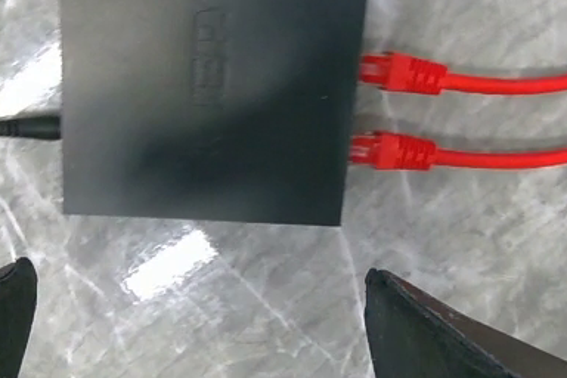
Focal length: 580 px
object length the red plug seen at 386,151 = 32 millimeters
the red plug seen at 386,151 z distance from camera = 209 millimeters
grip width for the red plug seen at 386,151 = 13 millimeters
